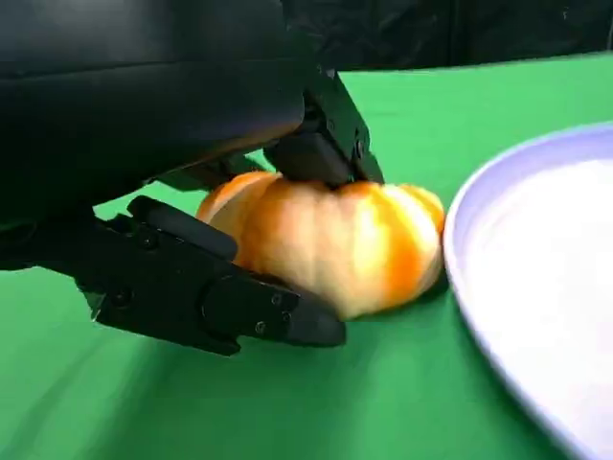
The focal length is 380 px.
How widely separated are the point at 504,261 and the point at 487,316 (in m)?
0.03

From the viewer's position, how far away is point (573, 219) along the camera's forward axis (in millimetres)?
165

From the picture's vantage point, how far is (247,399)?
4.98 inches

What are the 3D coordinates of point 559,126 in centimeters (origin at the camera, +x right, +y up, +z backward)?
(16.7, 7.1, -25.1)

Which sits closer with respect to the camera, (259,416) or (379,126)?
(259,416)

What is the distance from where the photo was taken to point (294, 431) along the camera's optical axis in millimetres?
115

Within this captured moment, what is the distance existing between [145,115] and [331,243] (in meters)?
0.07

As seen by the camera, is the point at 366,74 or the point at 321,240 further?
the point at 366,74

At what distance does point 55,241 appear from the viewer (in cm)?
7.1

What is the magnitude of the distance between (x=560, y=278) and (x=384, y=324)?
6.9 centimetres

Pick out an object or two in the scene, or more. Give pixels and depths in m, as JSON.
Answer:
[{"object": "plate", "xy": [546, 288], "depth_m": 0.139}]

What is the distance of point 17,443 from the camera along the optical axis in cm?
12.6

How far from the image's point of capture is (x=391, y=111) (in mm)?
319

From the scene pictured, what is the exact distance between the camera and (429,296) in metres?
0.15

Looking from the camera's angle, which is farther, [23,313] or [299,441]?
[23,313]

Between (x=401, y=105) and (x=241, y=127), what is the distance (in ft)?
0.92

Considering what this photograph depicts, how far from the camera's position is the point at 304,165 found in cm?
12.2

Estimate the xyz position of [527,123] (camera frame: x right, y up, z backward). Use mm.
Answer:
(151, 76, -262)
